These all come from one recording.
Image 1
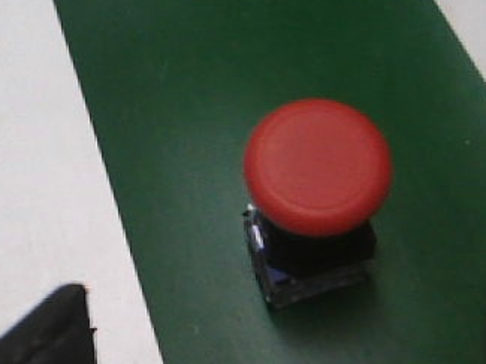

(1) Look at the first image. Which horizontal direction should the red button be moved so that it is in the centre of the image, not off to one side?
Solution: left
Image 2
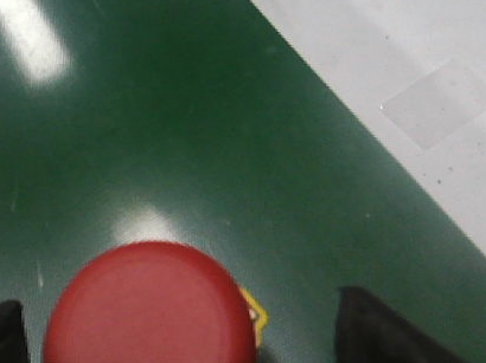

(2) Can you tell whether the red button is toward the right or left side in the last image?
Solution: left
